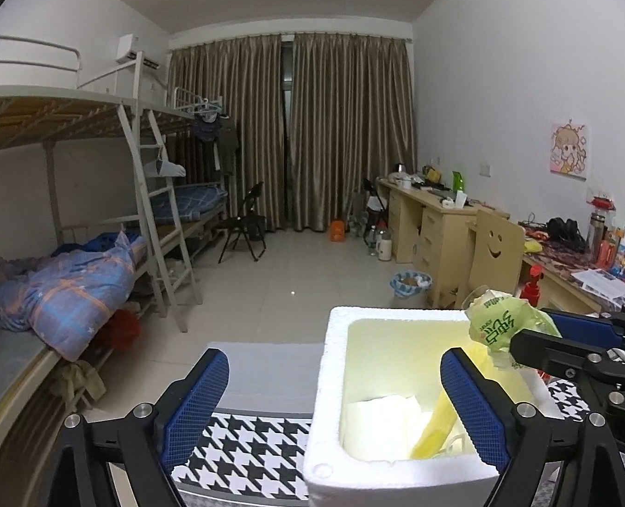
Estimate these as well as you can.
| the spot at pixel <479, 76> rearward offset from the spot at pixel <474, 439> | 1.71 m |
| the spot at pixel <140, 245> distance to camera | 1.58 m |
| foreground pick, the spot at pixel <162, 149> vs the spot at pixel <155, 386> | the spot at pixel <155, 386> |
